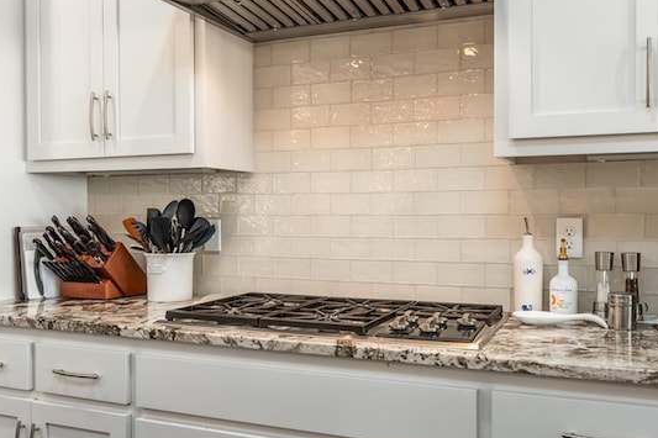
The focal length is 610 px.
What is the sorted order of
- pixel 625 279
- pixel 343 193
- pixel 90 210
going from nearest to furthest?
1. pixel 625 279
2. pixel 343 193
3. pixel 90 210

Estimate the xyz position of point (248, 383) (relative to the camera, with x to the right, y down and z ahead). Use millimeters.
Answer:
(-206, 423, 1582)

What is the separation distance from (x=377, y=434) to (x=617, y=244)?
959 mm

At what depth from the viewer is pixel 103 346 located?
1.81 m

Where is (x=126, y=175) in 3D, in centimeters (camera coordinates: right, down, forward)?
(-84, -18, 256)

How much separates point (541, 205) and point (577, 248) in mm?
172

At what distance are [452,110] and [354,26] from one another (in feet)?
1.50

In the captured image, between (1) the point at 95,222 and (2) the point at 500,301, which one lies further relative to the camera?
(1) the point at 95,222

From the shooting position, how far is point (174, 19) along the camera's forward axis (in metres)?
2.10

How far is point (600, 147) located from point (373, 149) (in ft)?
2.62

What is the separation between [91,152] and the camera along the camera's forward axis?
2243 millimetres

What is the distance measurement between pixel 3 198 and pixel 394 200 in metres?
1.44

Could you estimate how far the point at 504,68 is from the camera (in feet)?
5.43

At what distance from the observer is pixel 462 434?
4.47 feet

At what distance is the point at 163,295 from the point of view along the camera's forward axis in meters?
2.18

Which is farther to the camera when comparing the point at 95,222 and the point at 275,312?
the point at 95,222

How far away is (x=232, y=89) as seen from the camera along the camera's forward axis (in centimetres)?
221

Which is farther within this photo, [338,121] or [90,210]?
[90,210]

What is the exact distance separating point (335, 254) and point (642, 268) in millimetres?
1006

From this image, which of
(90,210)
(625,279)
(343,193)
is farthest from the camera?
(90,210)

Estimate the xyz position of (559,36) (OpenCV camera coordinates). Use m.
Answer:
(0.61, -0.48, 1.58)

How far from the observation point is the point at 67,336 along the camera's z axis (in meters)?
1.88

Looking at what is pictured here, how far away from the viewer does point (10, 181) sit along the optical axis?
2.33 m
